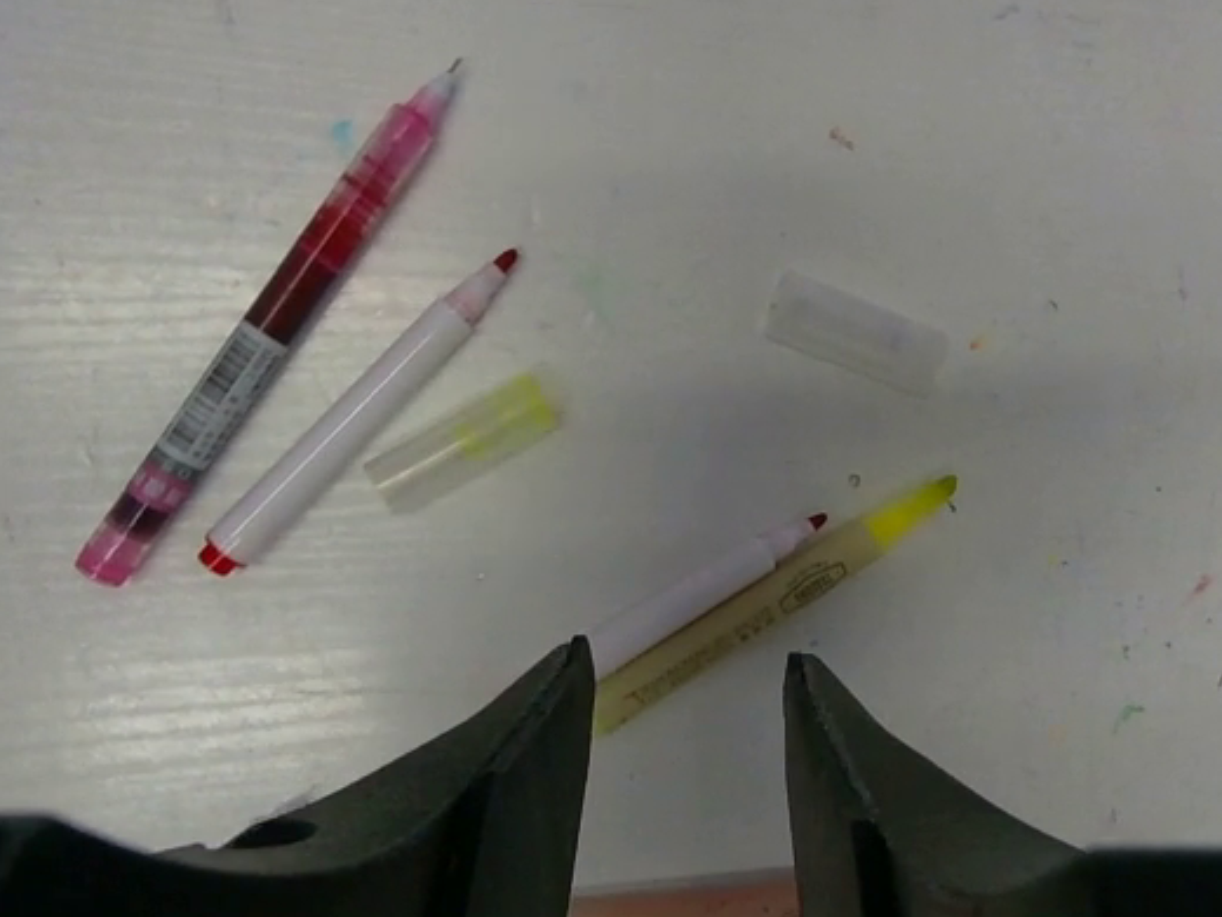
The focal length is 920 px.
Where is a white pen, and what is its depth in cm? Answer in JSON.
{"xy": [301, 473], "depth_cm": 18.8}
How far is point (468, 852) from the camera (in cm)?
7.7
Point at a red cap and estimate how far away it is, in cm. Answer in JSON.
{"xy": [215, 560], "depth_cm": 18.4}
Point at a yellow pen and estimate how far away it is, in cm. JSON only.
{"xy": [826, 565], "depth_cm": 21.9}
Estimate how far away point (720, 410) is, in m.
0.207
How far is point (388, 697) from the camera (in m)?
0.202
